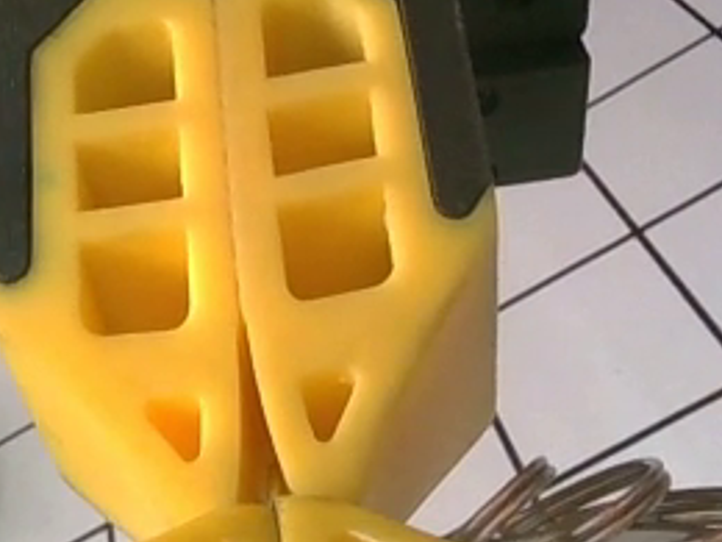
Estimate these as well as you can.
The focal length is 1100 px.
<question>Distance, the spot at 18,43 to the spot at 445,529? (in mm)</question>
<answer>Approximately 392 millimetres</answer>
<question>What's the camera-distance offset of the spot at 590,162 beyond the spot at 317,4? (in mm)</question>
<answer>Approximately 469 millimetres</answer>
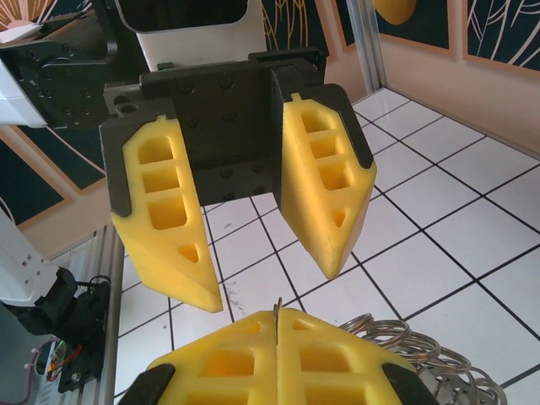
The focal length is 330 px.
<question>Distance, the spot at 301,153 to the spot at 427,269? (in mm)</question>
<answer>Approximately 378 millimetres</answer>
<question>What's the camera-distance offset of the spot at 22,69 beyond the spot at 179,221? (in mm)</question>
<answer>Approximately 90 millimetres</answer>
